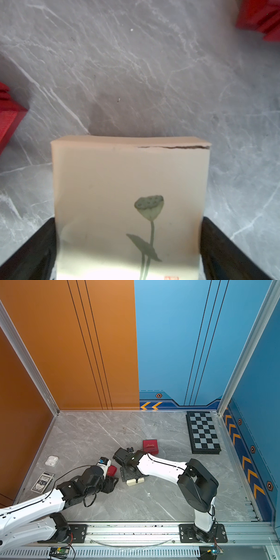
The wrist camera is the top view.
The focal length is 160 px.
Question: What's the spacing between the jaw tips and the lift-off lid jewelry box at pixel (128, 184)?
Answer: 2.7 cm

